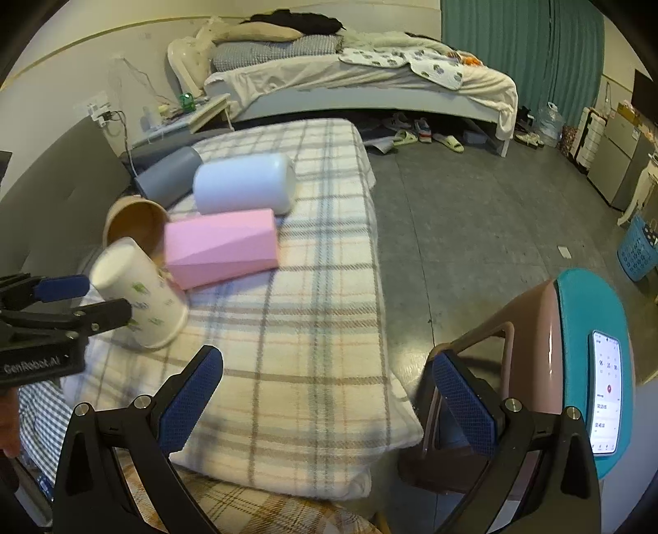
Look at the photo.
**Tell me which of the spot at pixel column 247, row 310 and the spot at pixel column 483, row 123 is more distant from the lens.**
the spot at pixel column 483, row 123

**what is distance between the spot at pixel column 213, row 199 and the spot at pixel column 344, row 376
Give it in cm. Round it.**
21 cm

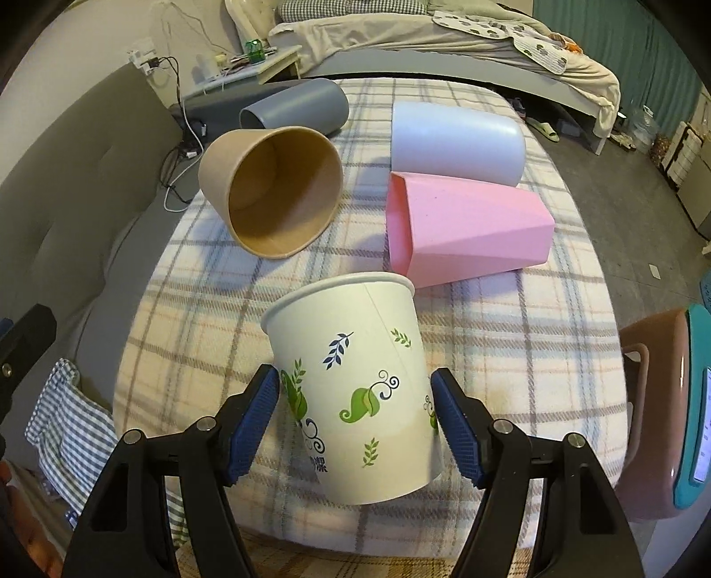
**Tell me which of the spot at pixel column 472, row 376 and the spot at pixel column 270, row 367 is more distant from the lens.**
the spot at pixel column 472, row 376

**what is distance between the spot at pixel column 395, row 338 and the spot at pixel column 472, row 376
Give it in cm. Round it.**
7 cm

